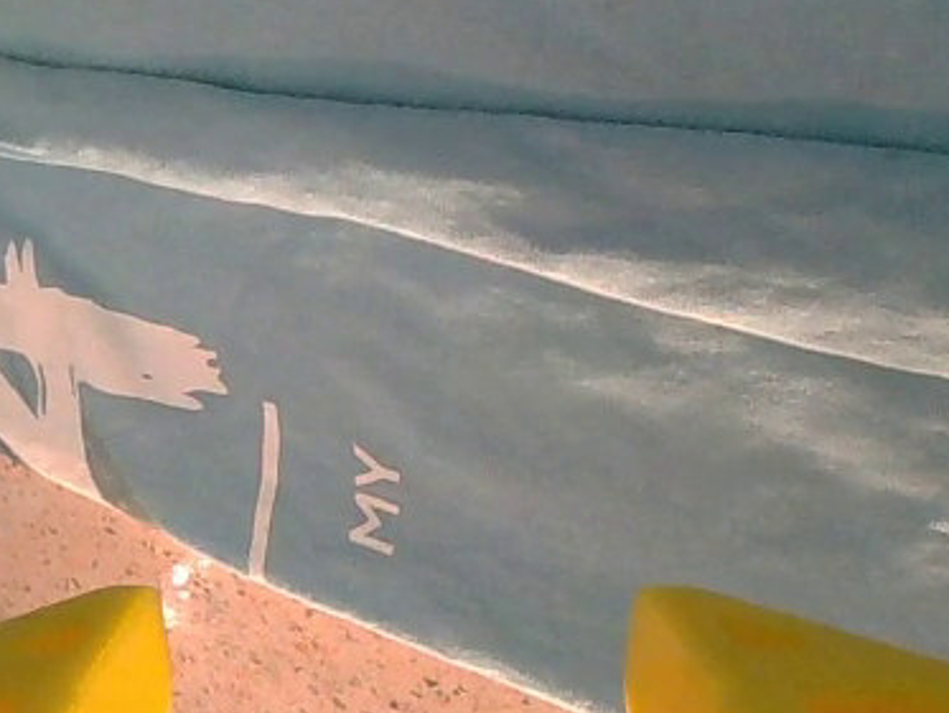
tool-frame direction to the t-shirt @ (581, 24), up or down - up
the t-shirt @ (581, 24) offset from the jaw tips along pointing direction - 9.6 cm
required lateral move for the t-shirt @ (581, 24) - right
